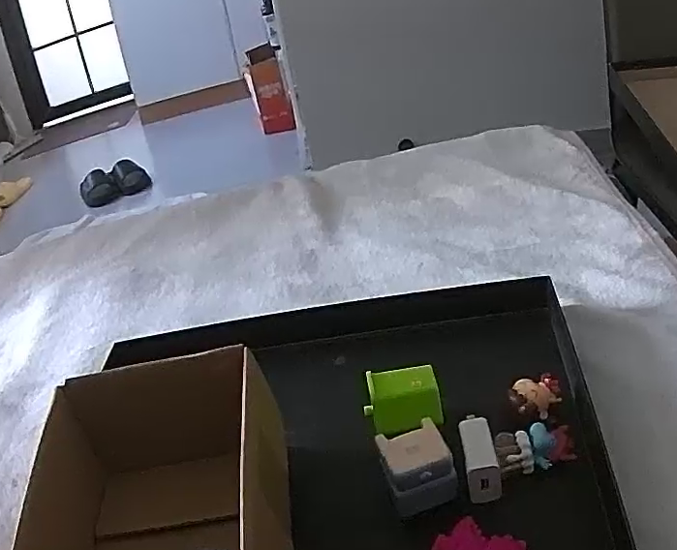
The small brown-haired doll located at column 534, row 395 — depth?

About 449 mm from the camera.

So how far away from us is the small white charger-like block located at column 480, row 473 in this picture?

The small white charger-like block located at column 480, row 473 sits about 405 mm away.

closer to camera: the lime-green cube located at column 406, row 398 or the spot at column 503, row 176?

The closer one is the lime-green cube located at column 406, row 398.

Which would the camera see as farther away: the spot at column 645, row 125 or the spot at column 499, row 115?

The spot at column 499, row 115 lies farther out.

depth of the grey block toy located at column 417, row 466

Roughly 404 mm from the viewpoint.

